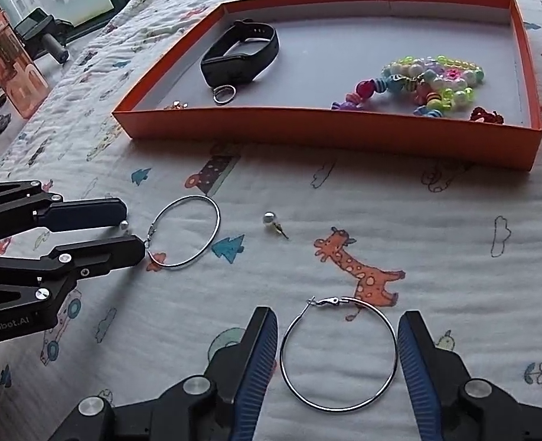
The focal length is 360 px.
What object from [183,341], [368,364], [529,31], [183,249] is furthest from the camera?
[529,31]

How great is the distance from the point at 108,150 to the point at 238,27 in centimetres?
16.9

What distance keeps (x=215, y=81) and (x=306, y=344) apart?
226mm

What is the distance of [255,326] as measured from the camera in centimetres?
10.8

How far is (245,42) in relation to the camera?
1.084 feet

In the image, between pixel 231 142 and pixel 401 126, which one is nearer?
pixel 401 126

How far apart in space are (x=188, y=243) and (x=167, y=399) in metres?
0.131

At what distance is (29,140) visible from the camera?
41.5 cm

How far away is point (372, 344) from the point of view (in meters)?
0.136

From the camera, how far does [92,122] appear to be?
1.148ft

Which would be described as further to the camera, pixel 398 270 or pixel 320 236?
pixel 320 236

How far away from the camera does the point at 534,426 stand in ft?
0.182

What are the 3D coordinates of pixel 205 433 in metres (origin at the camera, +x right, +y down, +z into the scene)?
(-0.016, 0.046, 0.069)

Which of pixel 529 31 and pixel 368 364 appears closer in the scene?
pixel 368 364

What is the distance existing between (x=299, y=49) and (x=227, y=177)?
146 millimetres

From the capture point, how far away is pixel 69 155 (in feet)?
1.070

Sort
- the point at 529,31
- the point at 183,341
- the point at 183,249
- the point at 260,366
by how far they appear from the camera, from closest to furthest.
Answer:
the point at 260,366, the point at 183,341, the point at 183,249, the point at 529,31

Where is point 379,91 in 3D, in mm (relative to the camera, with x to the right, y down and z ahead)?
(66, -82, 212)

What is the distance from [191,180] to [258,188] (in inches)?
2.03

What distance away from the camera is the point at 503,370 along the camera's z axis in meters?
0.110

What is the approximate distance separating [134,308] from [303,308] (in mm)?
96

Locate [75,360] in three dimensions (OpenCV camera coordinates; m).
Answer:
(-0.118, 0.080, 0.180)

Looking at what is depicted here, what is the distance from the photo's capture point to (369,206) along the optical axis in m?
0.176
